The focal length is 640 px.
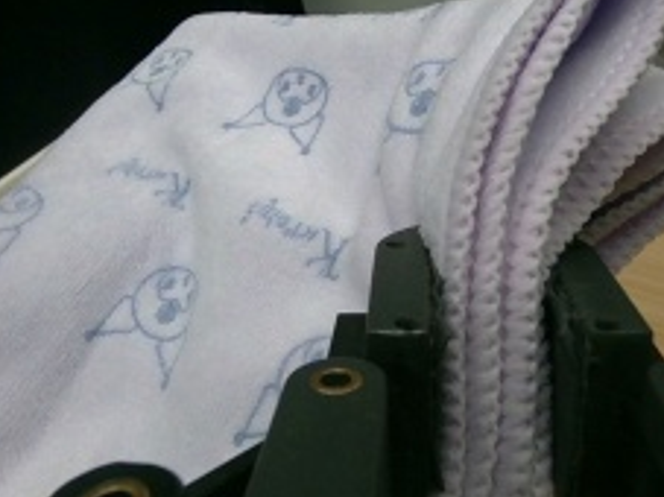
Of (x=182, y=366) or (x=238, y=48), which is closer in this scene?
(x=182, y=366)

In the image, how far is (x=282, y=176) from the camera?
0.438ft

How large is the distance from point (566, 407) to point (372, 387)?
2.7 centimetres

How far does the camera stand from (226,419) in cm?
10.1

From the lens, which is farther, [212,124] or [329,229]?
[212,124]

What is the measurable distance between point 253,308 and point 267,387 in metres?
0.016

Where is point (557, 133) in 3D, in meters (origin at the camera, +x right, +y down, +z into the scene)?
(0.032, -0.017, 0.087)

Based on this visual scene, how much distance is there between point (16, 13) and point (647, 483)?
3.743ft

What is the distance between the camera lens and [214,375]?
10.6 cm

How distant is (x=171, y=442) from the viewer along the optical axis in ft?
0.344

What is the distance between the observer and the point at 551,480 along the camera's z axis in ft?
0.266

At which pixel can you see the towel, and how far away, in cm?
(244,209), 12.9 cm

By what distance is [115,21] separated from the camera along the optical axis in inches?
44.69

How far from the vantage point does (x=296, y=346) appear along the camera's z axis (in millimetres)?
101

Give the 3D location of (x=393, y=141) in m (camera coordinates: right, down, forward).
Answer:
(0.012, -0.020, 0.121)

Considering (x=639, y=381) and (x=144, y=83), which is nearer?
(x=639, y=381)

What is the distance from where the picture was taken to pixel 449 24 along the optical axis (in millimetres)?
129

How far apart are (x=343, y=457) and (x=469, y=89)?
6.3 centimetres
